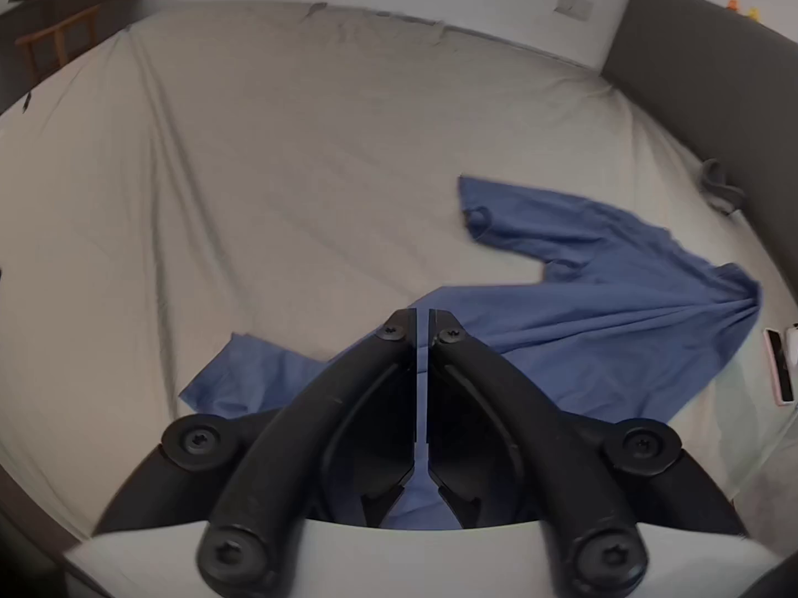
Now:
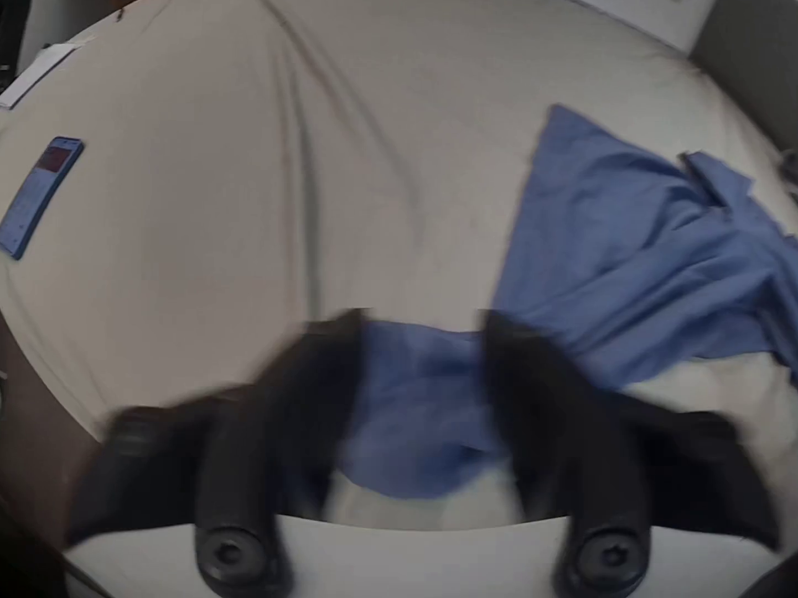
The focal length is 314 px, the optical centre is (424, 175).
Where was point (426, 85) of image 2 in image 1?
[280, 190]
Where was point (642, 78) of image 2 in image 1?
[540, 119]
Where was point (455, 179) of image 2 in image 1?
[296, 307]
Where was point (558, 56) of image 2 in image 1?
[439, 115]
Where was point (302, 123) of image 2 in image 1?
[161, 254]
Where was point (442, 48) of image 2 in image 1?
[307, 134]
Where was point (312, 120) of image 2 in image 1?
[170, 250]
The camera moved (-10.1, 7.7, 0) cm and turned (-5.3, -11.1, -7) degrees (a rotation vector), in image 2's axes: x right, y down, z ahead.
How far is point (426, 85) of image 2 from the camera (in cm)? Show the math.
Same point in image 1: (280, 190)
Lens distortion: too large to triangulate
Estimated depth ≈ 37.3 cm
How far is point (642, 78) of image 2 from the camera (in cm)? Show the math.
Same point in image 1: (540, 119)
Lens distortion: too large to triangulate
Estimated depth ≈ 57.9 cm
